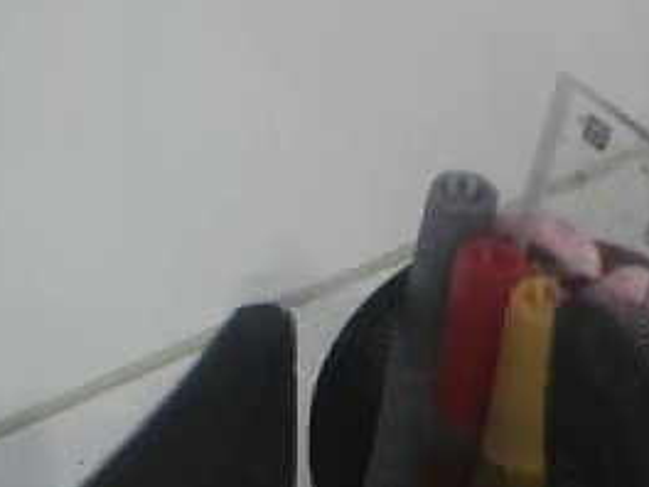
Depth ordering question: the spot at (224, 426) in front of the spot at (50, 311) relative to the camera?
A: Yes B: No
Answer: A
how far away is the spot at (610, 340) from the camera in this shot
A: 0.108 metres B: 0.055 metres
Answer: A
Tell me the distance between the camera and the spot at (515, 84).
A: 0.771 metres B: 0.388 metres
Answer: B
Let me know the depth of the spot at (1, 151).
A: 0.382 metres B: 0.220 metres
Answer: A
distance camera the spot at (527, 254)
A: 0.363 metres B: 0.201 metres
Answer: B
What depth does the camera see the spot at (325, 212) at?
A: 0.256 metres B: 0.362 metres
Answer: B
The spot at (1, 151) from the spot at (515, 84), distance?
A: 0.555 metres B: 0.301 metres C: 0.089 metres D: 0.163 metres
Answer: D
